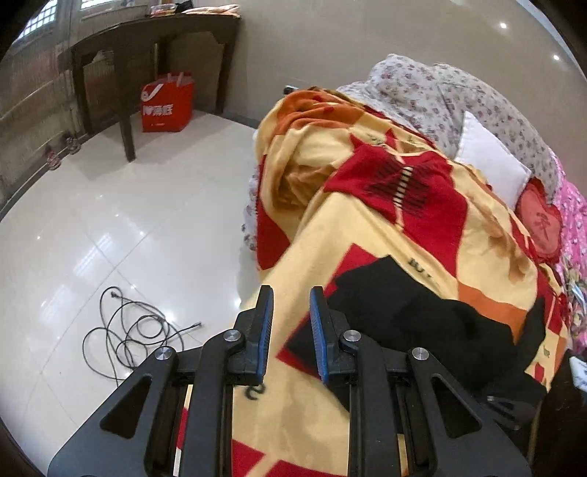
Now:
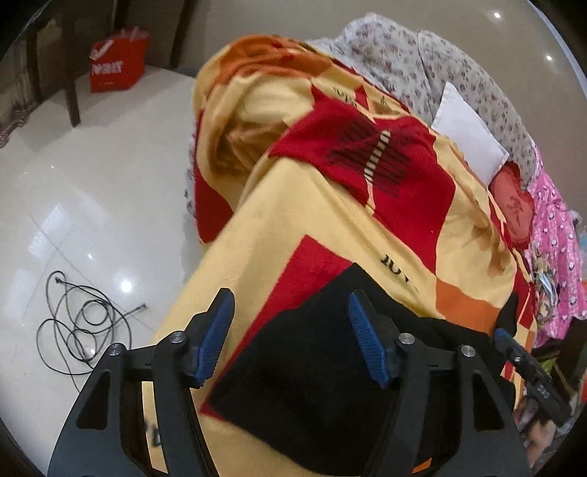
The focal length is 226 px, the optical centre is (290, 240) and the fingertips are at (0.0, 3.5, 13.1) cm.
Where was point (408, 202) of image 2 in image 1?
[430, 220]
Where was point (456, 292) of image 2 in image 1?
[479, 295]
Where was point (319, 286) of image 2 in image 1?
[362, 276]
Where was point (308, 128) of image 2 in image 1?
[351, 169]
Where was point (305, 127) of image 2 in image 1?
[348, 168]
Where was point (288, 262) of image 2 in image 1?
[341, 261]
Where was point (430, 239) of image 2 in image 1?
[451, 249]
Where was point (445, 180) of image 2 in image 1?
[459, 201]
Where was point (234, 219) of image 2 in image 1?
[295, 239]
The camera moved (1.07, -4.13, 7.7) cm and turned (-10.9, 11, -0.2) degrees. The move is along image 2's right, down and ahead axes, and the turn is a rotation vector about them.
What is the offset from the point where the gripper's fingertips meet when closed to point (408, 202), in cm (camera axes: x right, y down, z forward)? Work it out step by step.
Same point in image 1: (430, 220)
Lens distortion: too large to triangulate
Depth by eye ≈ 25.7 cm
Right of the camera ≈ 15.1 cm
Down from the camera ≈ -4.8 cm
Offset = (right, down, depth) - fingertips = (15.1, -4.8, 25.7) - (0.0, 3.5, 13.1) = (15.1, -8.3, 12.6) cm
If I closed now, would that point be between the fingertips? no
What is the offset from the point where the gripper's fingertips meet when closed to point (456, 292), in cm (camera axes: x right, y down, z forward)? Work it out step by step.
Same point in image 1: (479, 295)
Lens distortion: too large to triangulate
Depth by eye ≈ 24.4 cm
Right of the camera ≈ 22.8 cm
Down from the camera ≈ 7.3 cm
Offset = (right, down, depth) - fingertips = (22.8, 7.3, 24.4) - (0.0, 3.5, 13.1) = (22.8, 3.8, 11.3) cm
If I closed now, would that point be between the fingertips? no
